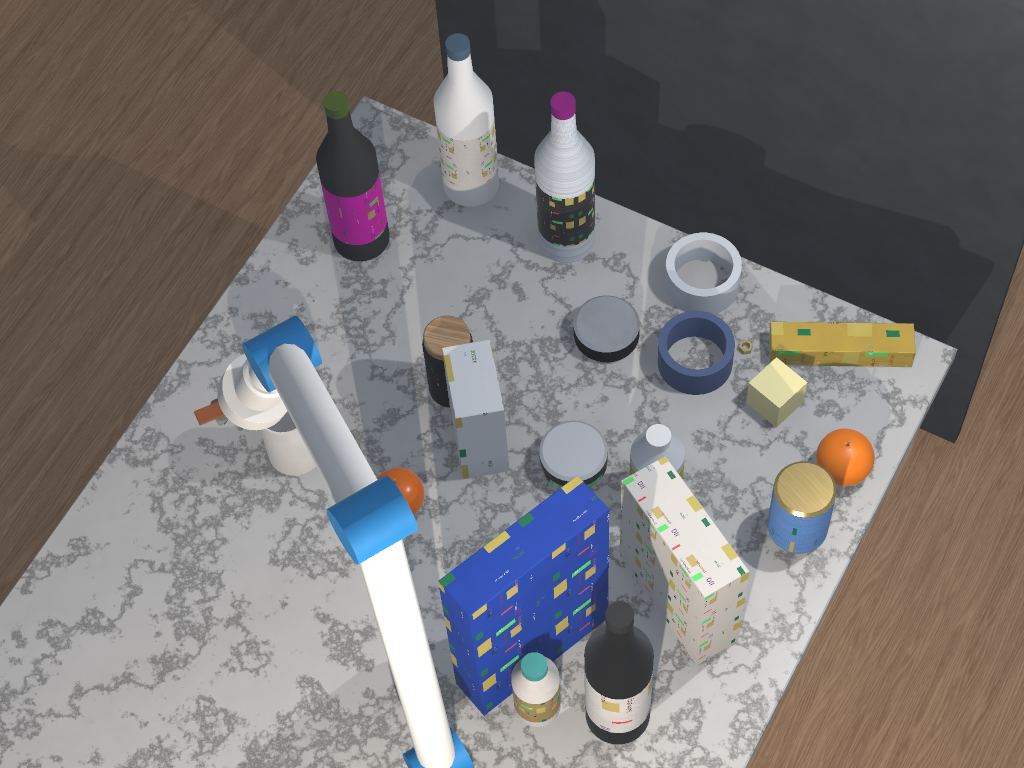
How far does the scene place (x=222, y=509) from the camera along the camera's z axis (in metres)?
2.490

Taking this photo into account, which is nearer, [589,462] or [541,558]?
[541,558]

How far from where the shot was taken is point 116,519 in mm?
2489

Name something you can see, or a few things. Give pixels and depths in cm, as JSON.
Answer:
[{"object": "bottle", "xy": [536, 690], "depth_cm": 225.1}]

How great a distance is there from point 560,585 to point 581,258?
593 millimetres

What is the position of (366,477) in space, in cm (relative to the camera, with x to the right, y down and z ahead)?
(-12.7, 8.2, 174.0)

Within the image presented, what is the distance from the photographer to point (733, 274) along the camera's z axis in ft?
8.440

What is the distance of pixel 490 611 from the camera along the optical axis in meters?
2.111

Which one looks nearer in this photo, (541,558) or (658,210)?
(541,558)

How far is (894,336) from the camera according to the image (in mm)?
2530

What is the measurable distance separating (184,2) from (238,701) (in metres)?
1.739

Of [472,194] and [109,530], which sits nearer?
[109,530]

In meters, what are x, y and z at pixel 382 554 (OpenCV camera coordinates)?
(-0.112, 0.148, 1.731)

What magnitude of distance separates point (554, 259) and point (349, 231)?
27.4 centimetres

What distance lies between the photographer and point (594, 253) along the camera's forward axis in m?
2.653

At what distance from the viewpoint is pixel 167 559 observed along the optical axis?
2.460 meters

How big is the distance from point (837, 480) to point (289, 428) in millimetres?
691

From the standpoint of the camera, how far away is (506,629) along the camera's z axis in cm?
218.5
